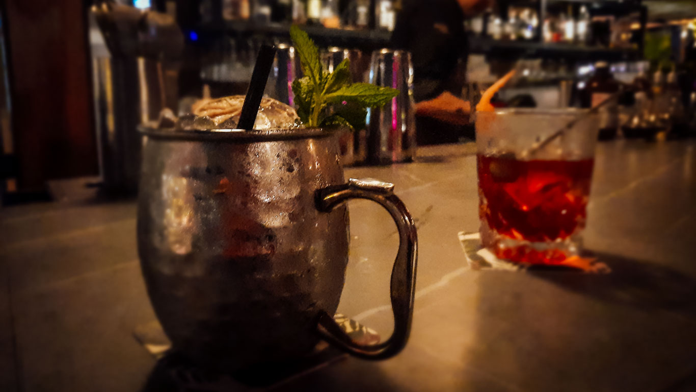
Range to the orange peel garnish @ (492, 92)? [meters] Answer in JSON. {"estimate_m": 0.370}
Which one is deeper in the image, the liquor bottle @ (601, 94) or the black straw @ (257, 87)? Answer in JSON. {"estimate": "liquor bottle"}
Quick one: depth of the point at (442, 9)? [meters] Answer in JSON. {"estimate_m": 0.421}
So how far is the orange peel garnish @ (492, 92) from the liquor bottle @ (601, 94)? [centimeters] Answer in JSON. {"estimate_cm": 112.4}
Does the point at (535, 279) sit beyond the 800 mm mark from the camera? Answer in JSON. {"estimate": false}
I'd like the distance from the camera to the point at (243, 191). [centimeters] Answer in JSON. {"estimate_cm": 30.8}
